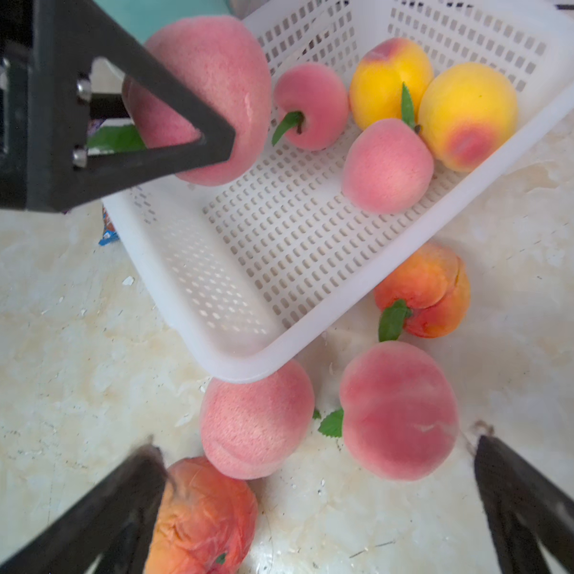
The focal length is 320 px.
Question: Supposing the image were spun a quarter turn twice, would the round pink peach at <397, 397> lie to the left or right of the orange peach at <209, 509>?
Answer: Left

Question: If the picture were mirrored top-to-bottom, would the orange peach at <209, 509> then sit nearer the bottom edge than the round pink peach at <397, 397>?
Answer: No

Question: Using top-left origin pixel coordinates, which of the orange peach at <209, 509> or the round pink peach at <397, 397> has the minimum vertical coordinate?
Answer: The round pink peach

